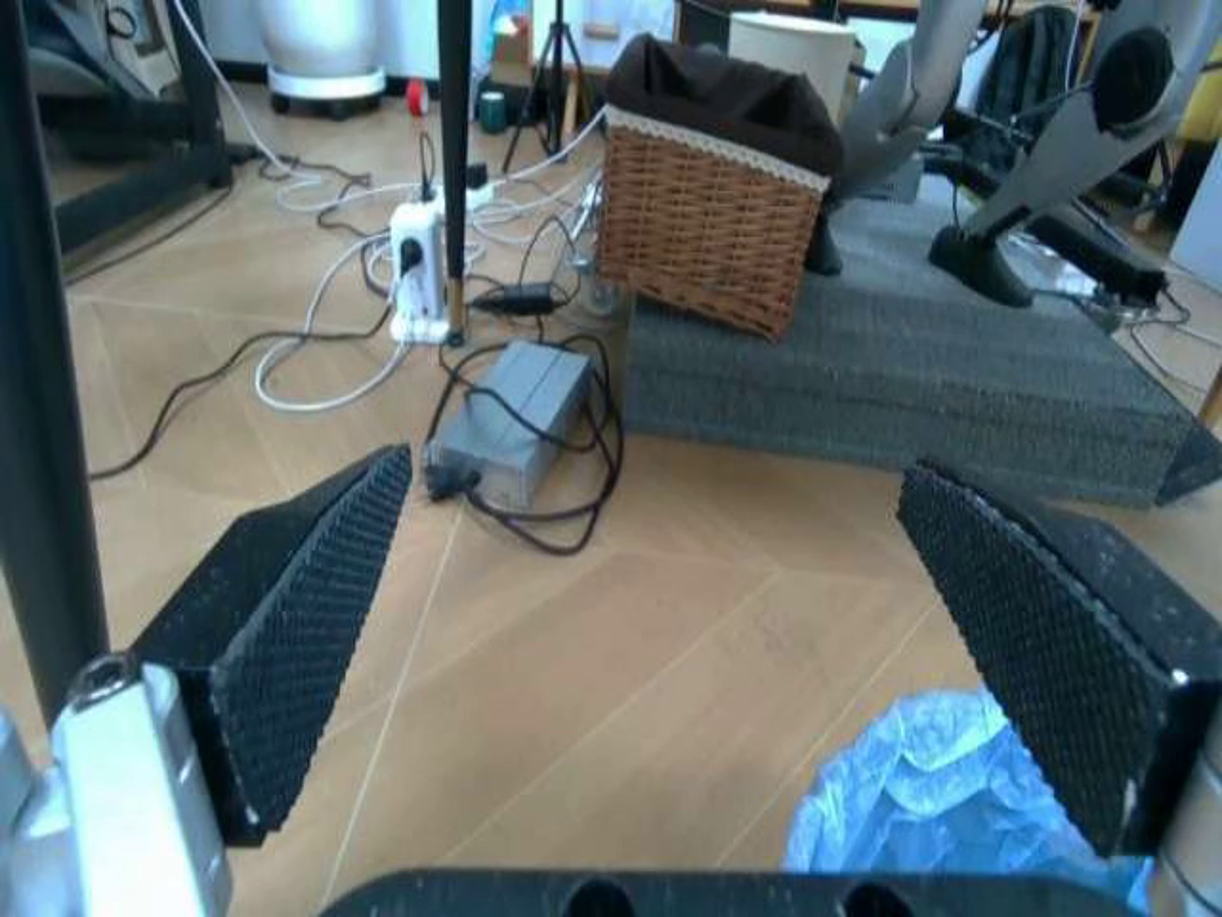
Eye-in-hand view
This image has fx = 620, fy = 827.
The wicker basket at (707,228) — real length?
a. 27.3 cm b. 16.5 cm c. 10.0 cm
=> a
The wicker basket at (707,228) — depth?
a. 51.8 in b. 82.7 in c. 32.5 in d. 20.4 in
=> c
